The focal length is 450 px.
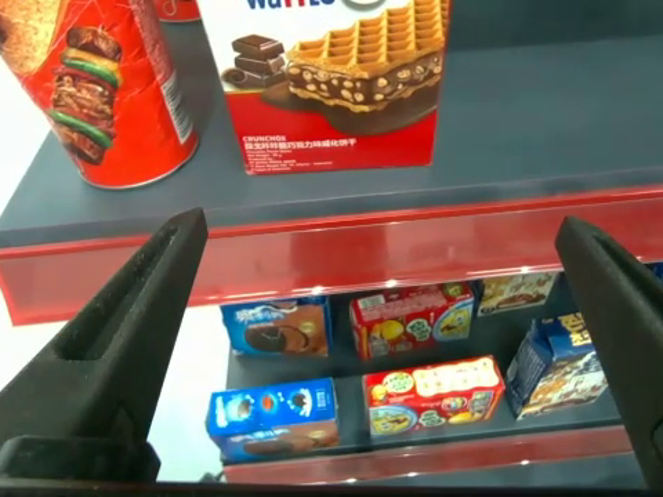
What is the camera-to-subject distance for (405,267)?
21.9cm

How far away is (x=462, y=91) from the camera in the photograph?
26.7cm

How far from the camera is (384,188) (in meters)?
0.213

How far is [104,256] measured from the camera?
0.702 ft

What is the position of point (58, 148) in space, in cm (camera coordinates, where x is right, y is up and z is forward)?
(-15.2, 5.6, 25.5)

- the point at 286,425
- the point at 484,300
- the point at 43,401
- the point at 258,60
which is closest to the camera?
the point at 43,401

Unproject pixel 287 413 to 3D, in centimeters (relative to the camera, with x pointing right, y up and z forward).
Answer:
(-4.4, -16.9, 46.0)

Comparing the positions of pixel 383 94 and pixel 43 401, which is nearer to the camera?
pixel 43 401

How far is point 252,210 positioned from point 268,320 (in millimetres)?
347

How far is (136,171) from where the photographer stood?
224 mm

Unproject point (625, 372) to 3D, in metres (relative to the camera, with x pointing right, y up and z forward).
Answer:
(0.062, -0.026, 0.092)

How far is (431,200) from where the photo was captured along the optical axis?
213mm

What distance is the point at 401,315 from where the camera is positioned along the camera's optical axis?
1.721ft

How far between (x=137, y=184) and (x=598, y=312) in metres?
0.208

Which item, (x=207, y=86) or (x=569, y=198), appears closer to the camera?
(x=569, y=198)

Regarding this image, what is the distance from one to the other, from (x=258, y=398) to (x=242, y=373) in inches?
4.42

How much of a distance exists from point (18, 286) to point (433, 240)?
20.0 cm

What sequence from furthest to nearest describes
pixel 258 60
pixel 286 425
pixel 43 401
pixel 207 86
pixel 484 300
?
1. pixel 484 300
2. pixel 286 425
3. pixel 207 86
4. pixel 258 60
5. pixel 43 401

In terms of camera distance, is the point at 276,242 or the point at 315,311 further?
the point at 315,311

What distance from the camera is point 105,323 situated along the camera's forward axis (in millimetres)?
89

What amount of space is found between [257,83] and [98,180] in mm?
99

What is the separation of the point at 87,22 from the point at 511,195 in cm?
19.4

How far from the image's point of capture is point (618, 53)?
28.9cm
